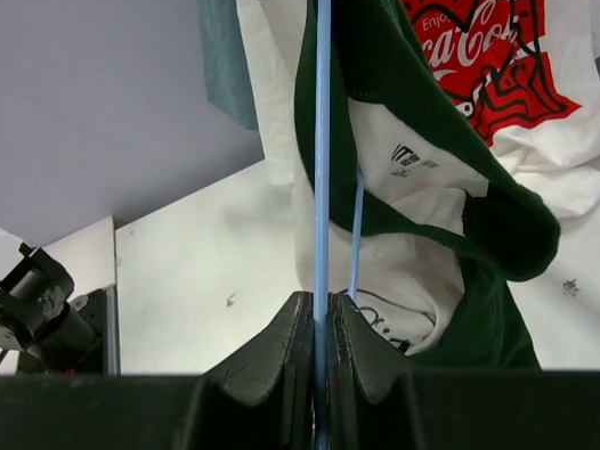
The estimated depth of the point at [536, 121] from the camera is 526 millimetres.
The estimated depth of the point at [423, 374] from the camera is 37 millimetres.
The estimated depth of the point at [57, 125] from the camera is 677 millimetres.
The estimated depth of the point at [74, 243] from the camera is 744 millimetres.
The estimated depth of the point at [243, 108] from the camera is 544 millimetres.
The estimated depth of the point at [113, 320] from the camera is 565 millimetres.
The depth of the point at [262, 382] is 74 millimetres.
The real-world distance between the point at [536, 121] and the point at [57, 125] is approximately 657 millimetres.
